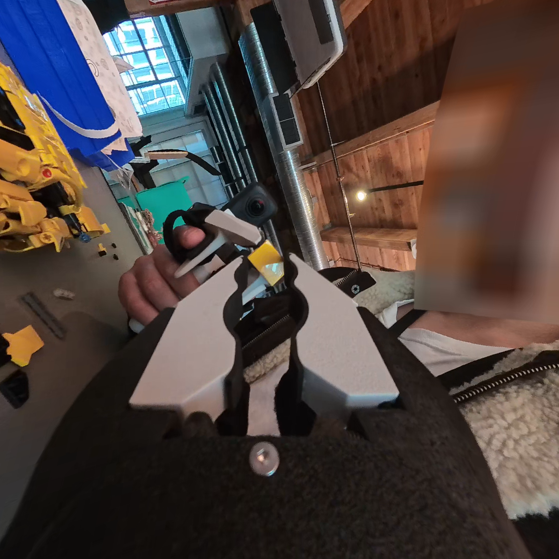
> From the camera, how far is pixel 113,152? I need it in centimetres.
I'd say 61.5 centimetres.
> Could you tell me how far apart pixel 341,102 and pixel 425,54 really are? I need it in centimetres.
Somewhere around 119.1 centimetres.
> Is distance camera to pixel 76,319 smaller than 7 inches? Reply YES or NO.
NO.
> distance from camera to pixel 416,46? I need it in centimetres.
Approximately 240.1 centimetres.
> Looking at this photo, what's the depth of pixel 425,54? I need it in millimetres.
It's 2361 millimetres away.
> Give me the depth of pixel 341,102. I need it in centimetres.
Around 340.1 centimetres.
